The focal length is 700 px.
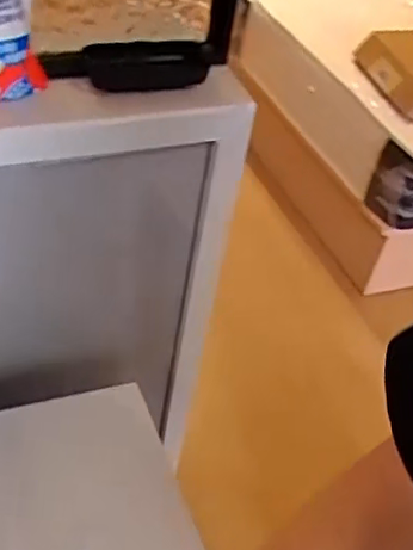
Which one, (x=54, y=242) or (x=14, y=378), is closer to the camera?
(x=54, y=242)

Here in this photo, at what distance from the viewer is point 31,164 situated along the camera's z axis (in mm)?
582

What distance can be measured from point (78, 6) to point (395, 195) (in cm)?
142.0

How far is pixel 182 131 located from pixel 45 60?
13.4 cm

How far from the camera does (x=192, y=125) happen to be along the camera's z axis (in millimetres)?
630

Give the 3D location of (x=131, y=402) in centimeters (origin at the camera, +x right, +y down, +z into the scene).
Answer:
(-8.2, 13.9, 75.0)

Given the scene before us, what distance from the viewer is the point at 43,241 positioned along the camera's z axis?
2.240 ft

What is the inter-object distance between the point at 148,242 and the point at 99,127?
0.179m

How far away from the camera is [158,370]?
88.9 cm

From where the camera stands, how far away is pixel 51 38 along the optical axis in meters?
0.662

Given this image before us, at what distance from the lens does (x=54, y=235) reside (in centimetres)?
68.2

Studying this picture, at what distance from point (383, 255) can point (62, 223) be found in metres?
1.472

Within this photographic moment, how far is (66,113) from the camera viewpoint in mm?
611

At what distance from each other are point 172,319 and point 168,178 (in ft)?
0.737

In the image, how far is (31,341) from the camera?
0.790 metres

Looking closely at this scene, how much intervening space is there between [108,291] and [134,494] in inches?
9.19

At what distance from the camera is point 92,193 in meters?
0.653

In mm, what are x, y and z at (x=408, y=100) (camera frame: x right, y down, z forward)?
(515, -445, 1881)

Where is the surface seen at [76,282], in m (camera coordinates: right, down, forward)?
(-0.141, 0.008, 0.750)
